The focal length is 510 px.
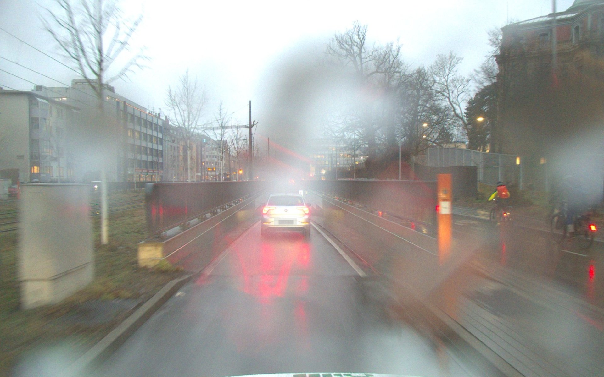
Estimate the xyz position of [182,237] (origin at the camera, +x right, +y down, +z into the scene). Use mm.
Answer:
(-2547, 1015, 10424)

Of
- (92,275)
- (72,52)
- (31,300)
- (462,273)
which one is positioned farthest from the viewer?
(72,52)

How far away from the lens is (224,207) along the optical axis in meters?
19.6

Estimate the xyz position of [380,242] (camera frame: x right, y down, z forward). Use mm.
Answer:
(2046, 1518, 14139)

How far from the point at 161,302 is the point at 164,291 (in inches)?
23.8

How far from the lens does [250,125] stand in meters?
56.7

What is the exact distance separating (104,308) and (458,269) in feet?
18.7

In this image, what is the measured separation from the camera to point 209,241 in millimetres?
13787

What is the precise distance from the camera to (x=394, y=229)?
511 inches

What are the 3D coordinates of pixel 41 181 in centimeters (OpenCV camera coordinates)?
(-307, -4, 589)

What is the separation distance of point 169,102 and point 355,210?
8372mm

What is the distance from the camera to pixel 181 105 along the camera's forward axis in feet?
66.2

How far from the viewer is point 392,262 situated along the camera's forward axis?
1002 cm

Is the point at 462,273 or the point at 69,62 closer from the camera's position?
the point at 462,273

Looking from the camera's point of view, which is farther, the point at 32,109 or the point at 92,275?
the point at 32,109

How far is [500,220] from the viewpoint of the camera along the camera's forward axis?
1672cm

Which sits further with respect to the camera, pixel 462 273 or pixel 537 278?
pixel 462 273

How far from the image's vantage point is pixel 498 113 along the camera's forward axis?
50.6m

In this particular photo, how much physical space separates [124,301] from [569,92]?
67596 mm

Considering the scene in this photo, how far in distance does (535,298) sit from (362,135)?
6229 centimetres

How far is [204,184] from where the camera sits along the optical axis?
14865 millimetres

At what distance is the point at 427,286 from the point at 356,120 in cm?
5818

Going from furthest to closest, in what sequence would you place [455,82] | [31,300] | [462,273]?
1. [455,82]
2. [462,273]
3. [31,300]
